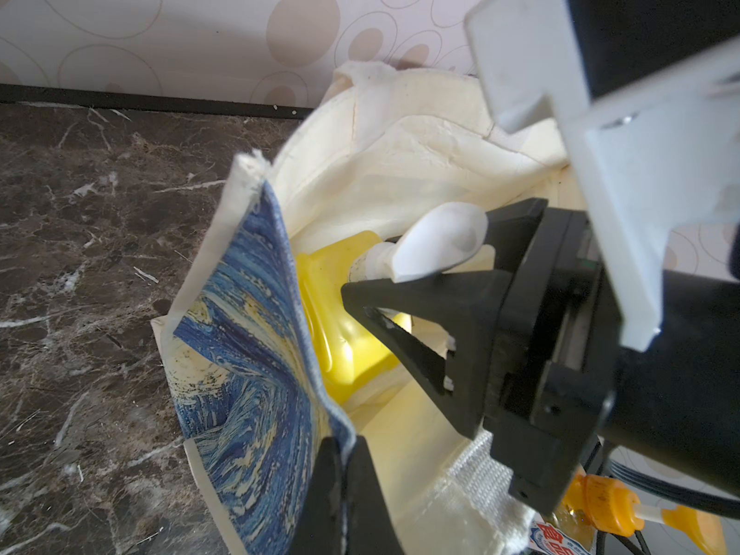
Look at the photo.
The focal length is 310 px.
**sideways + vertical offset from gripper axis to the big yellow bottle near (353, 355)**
right: 0.6 centimeters, down: 2.4 centimeters

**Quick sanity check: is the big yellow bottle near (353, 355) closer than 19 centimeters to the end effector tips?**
yes

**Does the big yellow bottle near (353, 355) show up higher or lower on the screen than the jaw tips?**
higher

